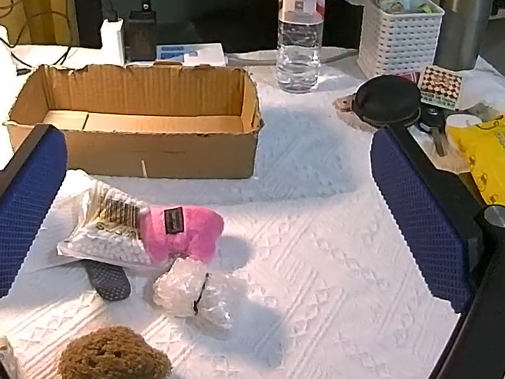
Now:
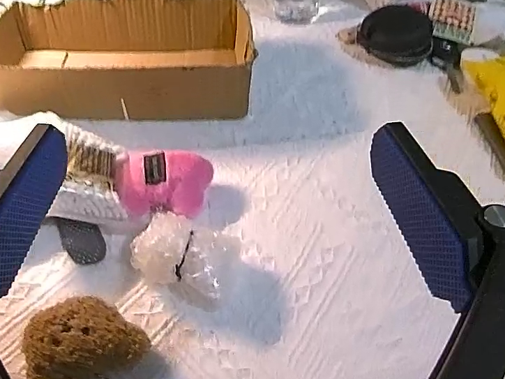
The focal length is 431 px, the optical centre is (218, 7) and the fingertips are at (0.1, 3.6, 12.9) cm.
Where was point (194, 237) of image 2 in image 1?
[209, 278]
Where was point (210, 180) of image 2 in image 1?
[221, 231]
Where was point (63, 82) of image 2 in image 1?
[89, 143]
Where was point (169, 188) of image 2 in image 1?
[186, 238]
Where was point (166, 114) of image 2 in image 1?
[181, 173]
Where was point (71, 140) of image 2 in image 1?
[101, 194]
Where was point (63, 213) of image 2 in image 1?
[94, 257]
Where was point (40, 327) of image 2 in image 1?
[78, 351]
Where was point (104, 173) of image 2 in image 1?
[130, 224]
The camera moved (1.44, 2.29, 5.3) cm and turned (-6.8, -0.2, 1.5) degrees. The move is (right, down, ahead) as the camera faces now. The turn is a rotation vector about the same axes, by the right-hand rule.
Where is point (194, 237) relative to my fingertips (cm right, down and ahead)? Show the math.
Same point in image 1: (209, 278)
Lens distortion: too large to triangulate
Depth ≈ 23.9 cm
Right of the camera ≈ -1.5 cm
Down from the camera ≈ 14.3 cm
Offset = (right, down, depth) - fingertips = (-1.5, 14.3, 23.9) - (0.1, 3.6, 12.9) = (-1.6, 10.7, 11.0) cm
If I closed now, would that point be between the fingertips? no
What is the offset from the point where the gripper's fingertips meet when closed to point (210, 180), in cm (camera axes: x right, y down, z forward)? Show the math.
Same point in image 1: (221, 231)
Lens distortion: too large to triangulate
Depth ≈ 30.4 cm
Right of the camera ≈ -0.6 cm
Down from the camera ≈ 13.0 cm
Offset = (right, down, depth) - fingertips = (-0.6, 13.0, 30.4) - (0.1, 3.6, 12.9) = (-0.7, 9.4, 17.5) cm
If I closed now, would that point be between the fingertips? no
